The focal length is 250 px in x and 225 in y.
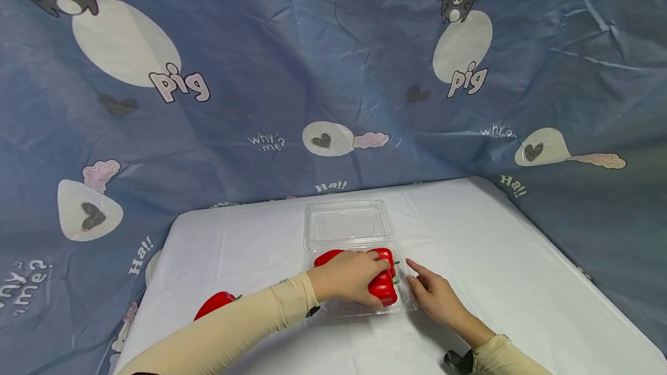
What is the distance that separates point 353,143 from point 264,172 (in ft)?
0.845

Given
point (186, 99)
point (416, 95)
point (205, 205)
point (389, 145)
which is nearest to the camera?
point (186, 99)

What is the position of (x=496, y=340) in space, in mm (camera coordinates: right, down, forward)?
(240, 260, 381)

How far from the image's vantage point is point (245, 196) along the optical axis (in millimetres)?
749

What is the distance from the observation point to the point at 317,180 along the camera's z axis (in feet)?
2.377

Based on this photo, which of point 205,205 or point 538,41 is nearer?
point 538,41

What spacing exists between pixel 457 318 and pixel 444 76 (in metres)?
0.519

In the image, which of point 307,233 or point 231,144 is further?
point 307,233

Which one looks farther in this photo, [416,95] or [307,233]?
[307,233]

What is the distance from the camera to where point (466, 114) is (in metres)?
0.632

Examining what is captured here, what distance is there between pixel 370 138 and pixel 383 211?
9.63 inches

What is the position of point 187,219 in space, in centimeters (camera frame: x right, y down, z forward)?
(-43.1, 10.0, 70.5)

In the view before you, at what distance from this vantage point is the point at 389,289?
46.1cm

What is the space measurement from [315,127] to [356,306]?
0.445 m

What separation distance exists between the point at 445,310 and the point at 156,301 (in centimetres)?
58.3

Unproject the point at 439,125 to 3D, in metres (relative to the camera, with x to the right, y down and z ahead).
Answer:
(0.259, -0.180, 0.646)

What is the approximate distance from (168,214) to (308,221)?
378 millimetres

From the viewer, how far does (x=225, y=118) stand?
21.00 inches

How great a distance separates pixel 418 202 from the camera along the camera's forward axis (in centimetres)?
76.4

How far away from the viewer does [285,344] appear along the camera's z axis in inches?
18.83

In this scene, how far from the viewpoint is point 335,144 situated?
0.602m

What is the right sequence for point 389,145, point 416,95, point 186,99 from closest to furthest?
1. point 186,99
2. point 416,95
3. point 389,145

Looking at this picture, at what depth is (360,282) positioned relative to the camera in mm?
395
